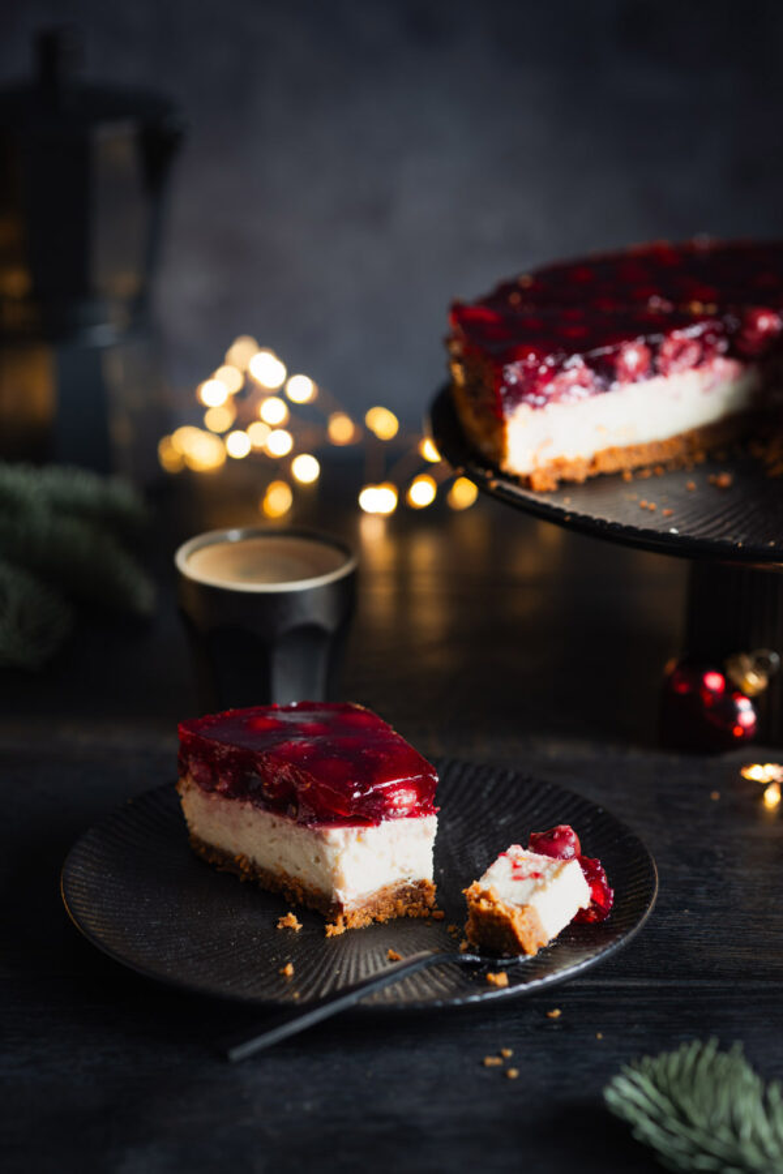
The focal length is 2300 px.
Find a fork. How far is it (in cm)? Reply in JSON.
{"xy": [346, 999], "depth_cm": 74.9}
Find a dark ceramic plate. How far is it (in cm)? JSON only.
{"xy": [251, 948], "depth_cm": 79.6}
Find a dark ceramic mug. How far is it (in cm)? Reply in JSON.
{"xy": [265, 613], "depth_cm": 96.2}
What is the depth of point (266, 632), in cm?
96.6
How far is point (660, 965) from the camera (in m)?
0.82
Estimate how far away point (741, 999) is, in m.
0.81
